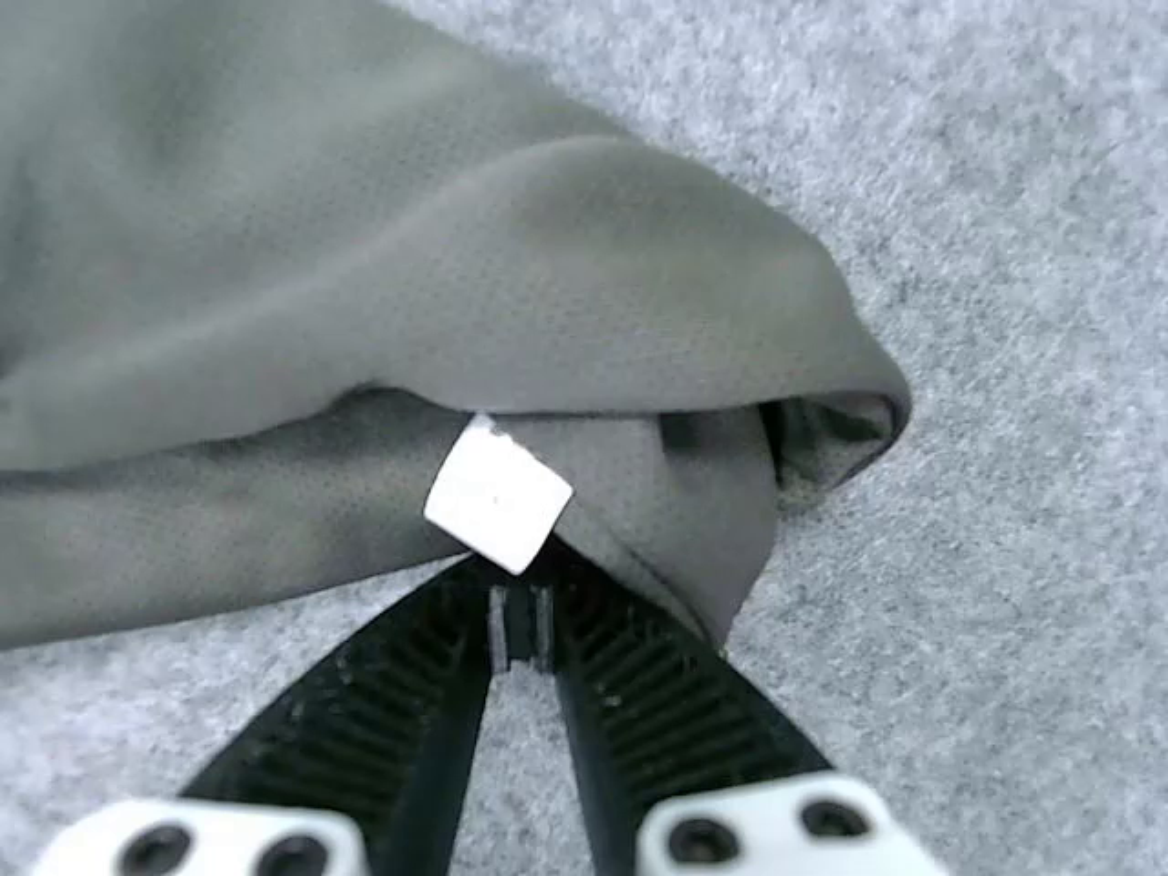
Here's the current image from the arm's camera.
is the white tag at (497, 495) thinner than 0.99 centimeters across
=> no
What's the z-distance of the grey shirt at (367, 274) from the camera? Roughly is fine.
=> roughly 12 centimeters
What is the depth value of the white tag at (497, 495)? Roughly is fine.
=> roughly 14 centimeters
